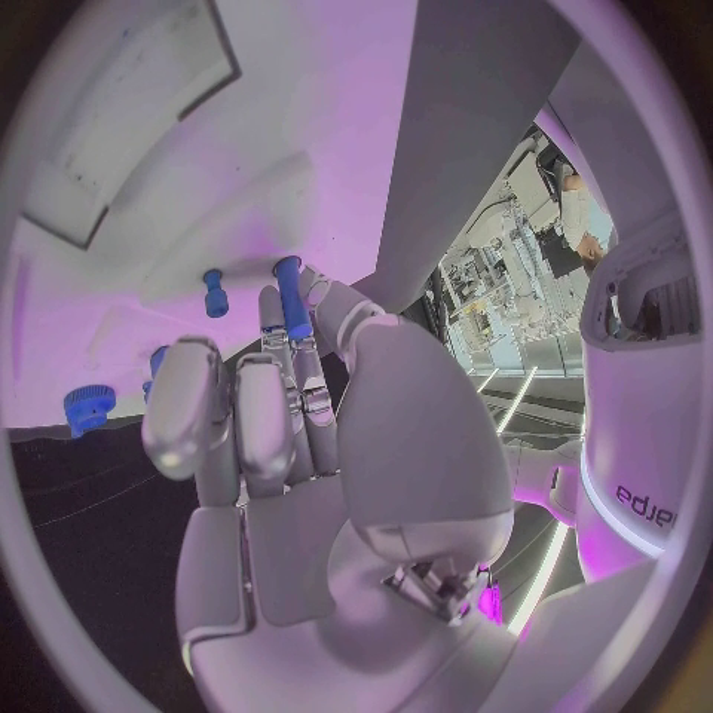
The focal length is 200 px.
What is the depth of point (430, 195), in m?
0.147
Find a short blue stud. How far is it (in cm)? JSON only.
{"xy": [214, 291], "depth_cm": 9.4}
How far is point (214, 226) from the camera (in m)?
0.077
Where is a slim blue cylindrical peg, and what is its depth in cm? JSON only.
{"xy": [290, 297], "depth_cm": 12.6}
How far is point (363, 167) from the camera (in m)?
0.094
